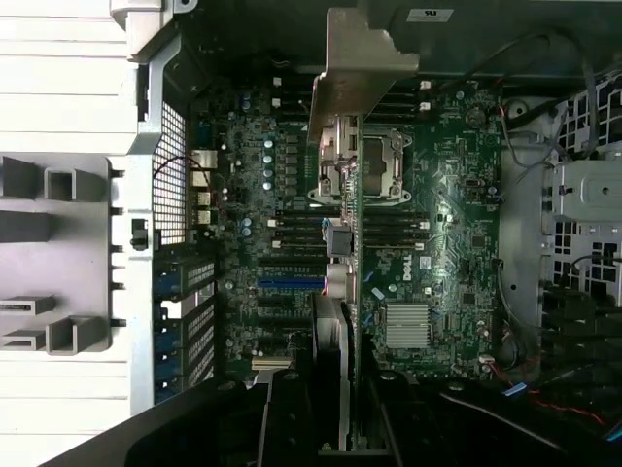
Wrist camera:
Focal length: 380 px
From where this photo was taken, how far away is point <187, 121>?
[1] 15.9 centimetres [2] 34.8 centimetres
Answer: [2]
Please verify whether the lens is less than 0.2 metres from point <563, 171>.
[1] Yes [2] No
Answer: [2]
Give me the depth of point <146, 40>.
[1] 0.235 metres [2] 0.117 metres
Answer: [1]
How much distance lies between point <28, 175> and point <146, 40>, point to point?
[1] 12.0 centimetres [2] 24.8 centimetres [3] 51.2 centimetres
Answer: [2]
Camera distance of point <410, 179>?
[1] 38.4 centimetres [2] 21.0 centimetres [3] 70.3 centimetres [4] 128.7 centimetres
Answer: [1]
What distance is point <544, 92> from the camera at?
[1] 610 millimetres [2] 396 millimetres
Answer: [2]
